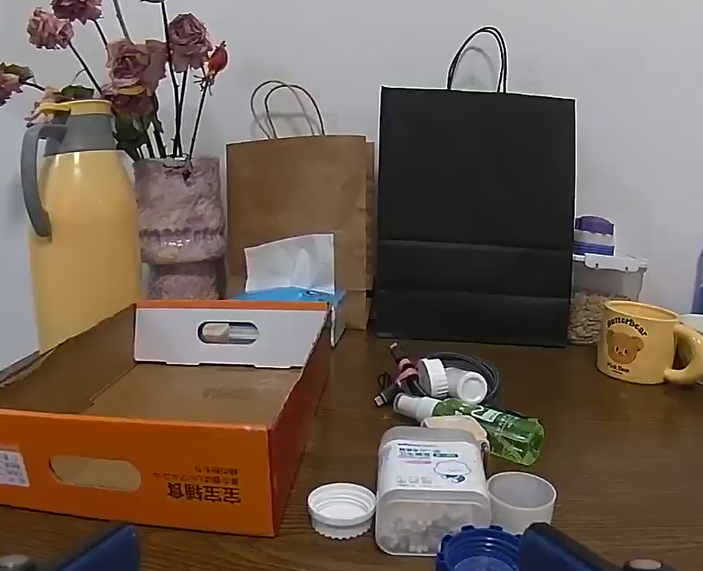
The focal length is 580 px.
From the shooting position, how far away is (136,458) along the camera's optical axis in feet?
1.01

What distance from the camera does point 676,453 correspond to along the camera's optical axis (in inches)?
16.86

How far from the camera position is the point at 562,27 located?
782 millimetres

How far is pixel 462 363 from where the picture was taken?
0.56m

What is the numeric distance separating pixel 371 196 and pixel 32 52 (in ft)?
2.23

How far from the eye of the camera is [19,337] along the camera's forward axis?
3.269 feet

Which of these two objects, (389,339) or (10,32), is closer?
(389,339)

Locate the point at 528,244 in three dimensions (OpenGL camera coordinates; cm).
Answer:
(22.7, 5.7, -73.0)

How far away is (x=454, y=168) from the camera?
73.5cm

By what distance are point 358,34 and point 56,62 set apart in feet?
1.73

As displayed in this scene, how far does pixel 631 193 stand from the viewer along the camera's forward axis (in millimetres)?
813

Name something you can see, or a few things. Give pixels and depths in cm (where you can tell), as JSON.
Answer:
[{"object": "small white bottle", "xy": [448, 378], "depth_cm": 51.1}, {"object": "yellow bear mug", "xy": [643, 345], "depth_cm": 59.5}, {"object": "small white cup", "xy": [522, 500]}, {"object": "white cap", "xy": [342, 510], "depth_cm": 32.4}, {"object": "green spray bottle", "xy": [487, 424]}, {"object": "empty orange cardboard tray", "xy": [142, 463], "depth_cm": 30.8}]

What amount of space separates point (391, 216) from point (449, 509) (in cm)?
50.1

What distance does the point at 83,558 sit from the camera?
3.71 inches

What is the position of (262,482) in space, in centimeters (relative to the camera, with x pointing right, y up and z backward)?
(-4.9, -10.8, -30.6)

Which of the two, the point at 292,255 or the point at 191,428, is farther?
the point at 292,255

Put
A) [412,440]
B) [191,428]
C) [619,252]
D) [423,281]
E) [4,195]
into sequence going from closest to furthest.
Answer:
[191,428], [412,440], [423,281], [619,252], [4,195]

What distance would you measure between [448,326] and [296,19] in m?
0.52
